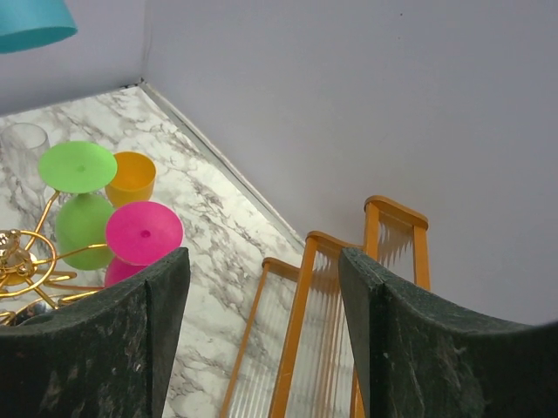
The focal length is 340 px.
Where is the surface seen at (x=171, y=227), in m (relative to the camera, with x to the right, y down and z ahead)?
(-0.117, 0.018, 0.367)

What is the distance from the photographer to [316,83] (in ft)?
2.071

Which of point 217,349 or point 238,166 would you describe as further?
point 238,166

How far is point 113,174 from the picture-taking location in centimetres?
37.7

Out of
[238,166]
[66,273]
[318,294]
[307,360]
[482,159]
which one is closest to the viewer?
[66,273]

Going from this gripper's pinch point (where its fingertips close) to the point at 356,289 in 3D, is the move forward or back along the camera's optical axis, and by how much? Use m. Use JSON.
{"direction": "back", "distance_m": 0.029}

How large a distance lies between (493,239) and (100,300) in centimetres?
60.2

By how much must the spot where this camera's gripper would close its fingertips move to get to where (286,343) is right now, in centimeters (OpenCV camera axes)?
(1.5, 17.5, 34.9)

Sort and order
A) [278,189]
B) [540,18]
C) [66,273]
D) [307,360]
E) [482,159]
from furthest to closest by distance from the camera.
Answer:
[278,189], [307,360], [482,159], [540,18], [66,273]

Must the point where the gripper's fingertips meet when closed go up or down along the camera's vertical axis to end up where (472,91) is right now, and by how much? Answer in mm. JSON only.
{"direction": "up", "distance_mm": 187}

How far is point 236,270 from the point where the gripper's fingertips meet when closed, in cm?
58.1

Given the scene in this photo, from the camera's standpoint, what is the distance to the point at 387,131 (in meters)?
0.585

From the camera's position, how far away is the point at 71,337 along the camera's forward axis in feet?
0.203

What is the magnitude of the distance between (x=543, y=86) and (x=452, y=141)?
12.9 cm

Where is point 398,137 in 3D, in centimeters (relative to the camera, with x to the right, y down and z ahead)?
(19.8, -12.4, 57.7)

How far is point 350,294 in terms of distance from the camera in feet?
0.425

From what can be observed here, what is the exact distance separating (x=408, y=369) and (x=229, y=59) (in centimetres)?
77.2

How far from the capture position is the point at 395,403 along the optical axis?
8.4 cm

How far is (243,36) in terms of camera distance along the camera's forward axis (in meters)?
0.689

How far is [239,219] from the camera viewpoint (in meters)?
0.793

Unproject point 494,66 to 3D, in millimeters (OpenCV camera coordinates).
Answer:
(284, -191, 450)

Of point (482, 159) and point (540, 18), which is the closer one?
point (540, 18)

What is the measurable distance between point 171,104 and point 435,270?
773 millimetres

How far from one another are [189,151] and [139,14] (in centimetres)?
35.3

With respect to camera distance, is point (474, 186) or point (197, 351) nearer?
point (474, 186)

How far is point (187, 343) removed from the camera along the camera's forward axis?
0.596 metres

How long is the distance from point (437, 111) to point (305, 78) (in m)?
0.248
